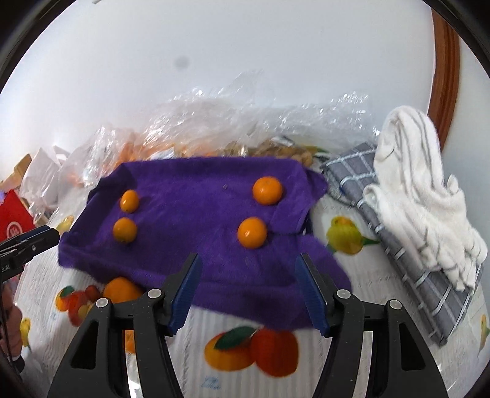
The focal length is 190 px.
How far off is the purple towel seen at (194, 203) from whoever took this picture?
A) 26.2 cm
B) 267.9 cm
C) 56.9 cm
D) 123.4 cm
A)
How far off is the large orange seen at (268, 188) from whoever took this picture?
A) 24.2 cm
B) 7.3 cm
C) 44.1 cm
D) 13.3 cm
A)
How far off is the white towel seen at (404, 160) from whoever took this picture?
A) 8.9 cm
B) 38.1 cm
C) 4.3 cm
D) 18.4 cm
D)
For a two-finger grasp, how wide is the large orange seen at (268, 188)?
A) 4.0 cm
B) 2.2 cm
A)
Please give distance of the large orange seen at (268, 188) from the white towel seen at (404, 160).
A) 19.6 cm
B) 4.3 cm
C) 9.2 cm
A)
